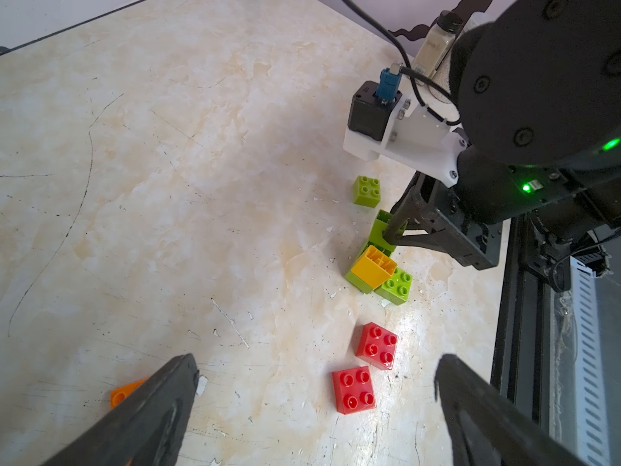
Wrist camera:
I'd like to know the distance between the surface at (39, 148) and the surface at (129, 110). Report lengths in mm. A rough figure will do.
They're about 103 millimetres apart.
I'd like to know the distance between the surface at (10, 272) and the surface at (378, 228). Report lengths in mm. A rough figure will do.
They're about 346 millimetres apart.
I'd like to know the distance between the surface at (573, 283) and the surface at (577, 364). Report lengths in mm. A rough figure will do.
They're about 111 millimetres apart.
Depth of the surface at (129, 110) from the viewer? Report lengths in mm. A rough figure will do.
It's roughly 336 millimetres from the lens.
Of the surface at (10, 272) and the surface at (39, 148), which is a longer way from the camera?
Probably the surface at (39, 148).
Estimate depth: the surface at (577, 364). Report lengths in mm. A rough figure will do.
That's 321 millimetres.
